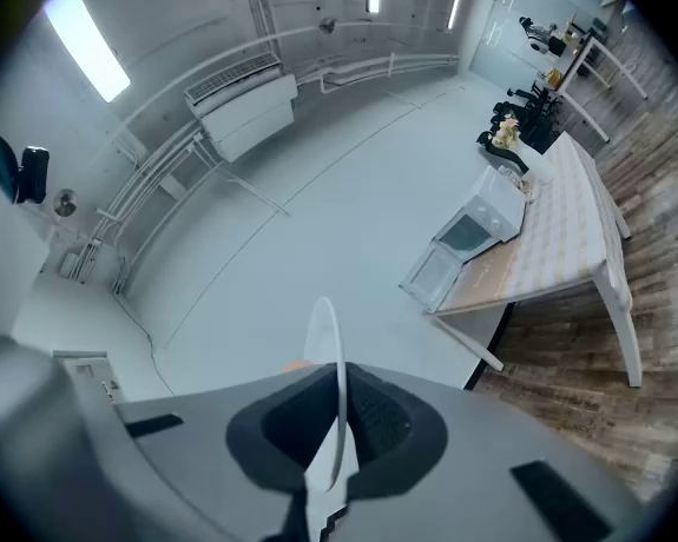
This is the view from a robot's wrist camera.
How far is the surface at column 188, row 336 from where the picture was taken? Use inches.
48.1 inches
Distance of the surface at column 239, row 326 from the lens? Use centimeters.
123.8 centimeters
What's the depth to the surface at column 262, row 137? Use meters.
1.504 meters
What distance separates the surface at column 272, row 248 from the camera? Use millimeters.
1400 millimeters
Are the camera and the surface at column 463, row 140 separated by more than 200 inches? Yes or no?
no
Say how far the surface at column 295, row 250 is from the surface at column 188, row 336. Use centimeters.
120.9 centimeters
